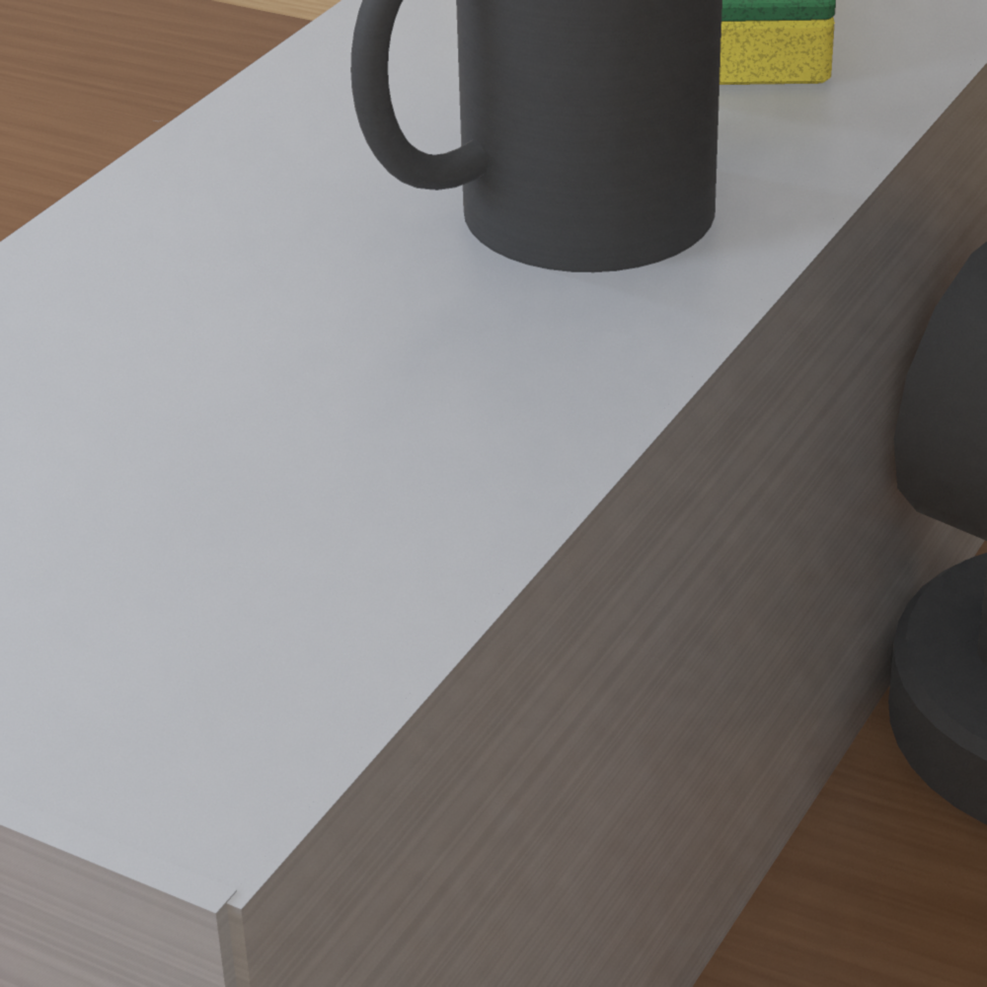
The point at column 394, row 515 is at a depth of 59 cm.
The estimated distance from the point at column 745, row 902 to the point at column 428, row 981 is 24 cm.
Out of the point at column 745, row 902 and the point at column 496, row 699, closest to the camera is the point at column 496, row 699.
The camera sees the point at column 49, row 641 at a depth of 55 cm.
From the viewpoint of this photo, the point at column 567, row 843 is 63 cm away.
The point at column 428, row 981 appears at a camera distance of 58 cm.
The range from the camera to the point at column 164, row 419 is 62 cm.
